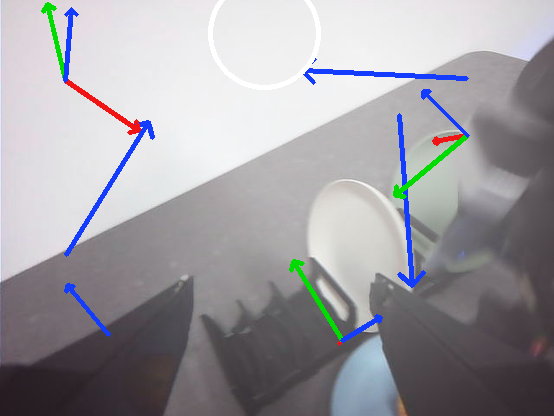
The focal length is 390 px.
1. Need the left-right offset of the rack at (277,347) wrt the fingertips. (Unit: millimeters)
Left 8 millimetres.
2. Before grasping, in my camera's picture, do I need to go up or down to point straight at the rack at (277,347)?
Down.
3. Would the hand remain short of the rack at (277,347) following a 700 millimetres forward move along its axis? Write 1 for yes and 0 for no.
0
